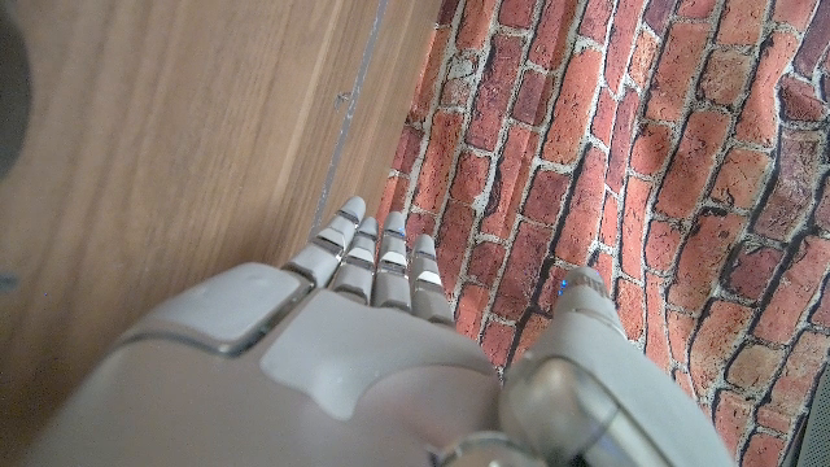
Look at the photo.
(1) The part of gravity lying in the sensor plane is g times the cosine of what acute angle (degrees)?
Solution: 4
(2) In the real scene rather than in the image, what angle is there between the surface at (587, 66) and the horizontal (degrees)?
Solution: 88
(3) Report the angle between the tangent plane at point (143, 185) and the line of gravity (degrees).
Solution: 90
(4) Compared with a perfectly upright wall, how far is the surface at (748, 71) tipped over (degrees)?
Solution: 22
